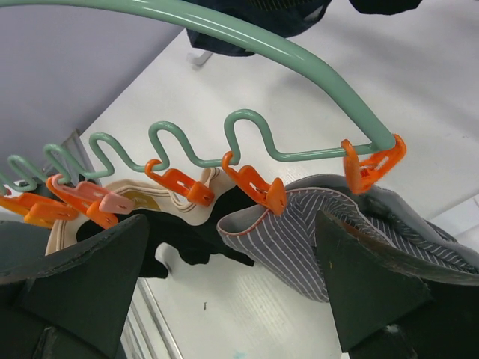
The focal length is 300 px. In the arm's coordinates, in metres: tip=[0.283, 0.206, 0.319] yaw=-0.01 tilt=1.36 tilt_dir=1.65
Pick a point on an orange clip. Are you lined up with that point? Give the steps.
Orange clip: pixel (175, 181)
Where the gripper would land if lowered vertically: (327, 288)
Offset right in the picture ≈ -0.051 m
Offset up in the picture ≈ 0.041 m
Picture right, in the arm's axes = (cos(yaw), sin(yaw)) = (cos(-0.01), sin(-0.01)) = (1.000, -0.010)
Picture up, in the arm's axes = (-sin(yaw), cos(yaw)) = (0.010, 1.000)
Move = offset right * picture right + offset up * picture up = -0.051 * (1.000, -0.010) + 0.041 * (0.010, 1.000) = (-0.051, 0.042) m
Target = tip + move = (0.283, 0.206) + (-0.051, 0.042) = (0.232, 0.248) m
Length of the move = sqrt((-0.051)^2 + 0.042^2) = 0.066 m
Lined up (within 0.02 m)? 0.066 >= 0.02, so no
